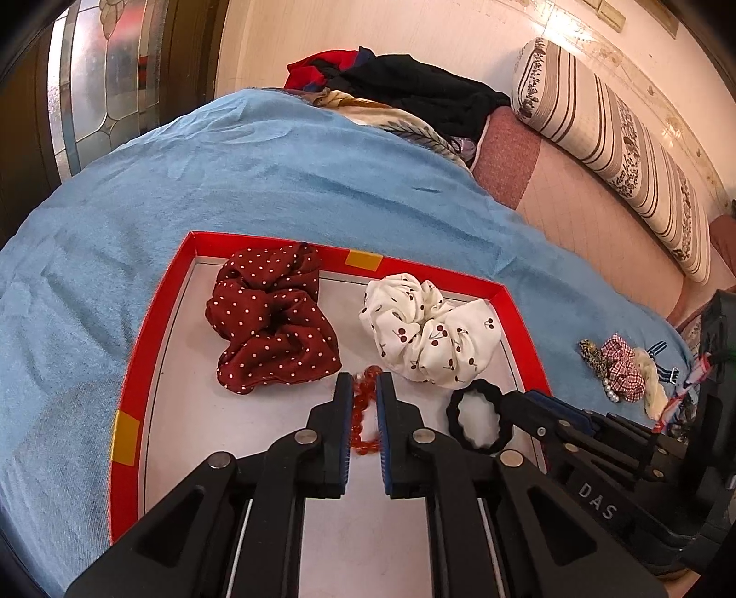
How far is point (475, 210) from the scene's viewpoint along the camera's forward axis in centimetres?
38.8

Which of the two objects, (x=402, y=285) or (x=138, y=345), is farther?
(x=402, y=285)

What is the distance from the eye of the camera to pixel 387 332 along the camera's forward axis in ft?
0.529

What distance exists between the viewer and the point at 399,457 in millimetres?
72

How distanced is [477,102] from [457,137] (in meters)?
0.120

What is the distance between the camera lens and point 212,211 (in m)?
0.226

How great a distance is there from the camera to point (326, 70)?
0.508 meters

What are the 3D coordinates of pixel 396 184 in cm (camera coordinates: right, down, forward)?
(4.2, -16.6, 35.4)

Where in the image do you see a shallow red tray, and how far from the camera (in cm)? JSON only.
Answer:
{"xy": [143, 341], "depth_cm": 11.3}

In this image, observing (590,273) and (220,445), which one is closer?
(220,445)

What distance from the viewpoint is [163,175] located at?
9.48 inches

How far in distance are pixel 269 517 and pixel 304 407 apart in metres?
0.097

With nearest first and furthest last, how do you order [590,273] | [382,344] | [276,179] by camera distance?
[382,344]
[276,179]
[590,273]

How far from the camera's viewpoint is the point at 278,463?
66mm

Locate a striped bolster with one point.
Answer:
[617, 138]

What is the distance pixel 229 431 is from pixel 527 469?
13.2 centimetres

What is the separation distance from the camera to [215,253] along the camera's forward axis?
6.97 inches

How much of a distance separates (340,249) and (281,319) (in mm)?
71

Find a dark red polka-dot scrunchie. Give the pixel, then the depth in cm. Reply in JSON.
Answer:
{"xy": [272, 322], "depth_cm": 14.2}

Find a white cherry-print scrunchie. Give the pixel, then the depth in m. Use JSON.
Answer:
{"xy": [428, 327], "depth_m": 0.156}

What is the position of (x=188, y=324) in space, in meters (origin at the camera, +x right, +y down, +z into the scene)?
(-0.109, 0.010, 0.149)
